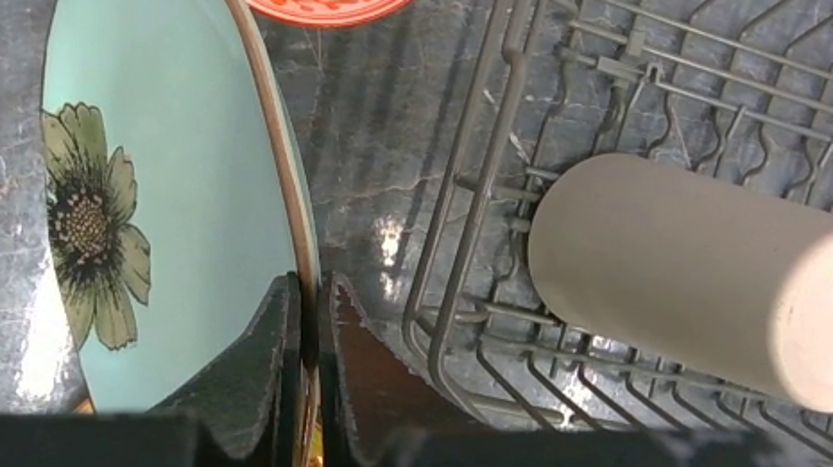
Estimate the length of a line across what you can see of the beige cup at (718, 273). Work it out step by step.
True size ≈ 6.7 cm
Opposite edges: (690, 366), (744, 188)
Apparent size = √((744 - 690)² + (366 - 188)²) = 186 px
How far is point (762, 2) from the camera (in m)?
0.348
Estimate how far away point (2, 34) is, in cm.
29.0
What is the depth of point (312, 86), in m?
0.316
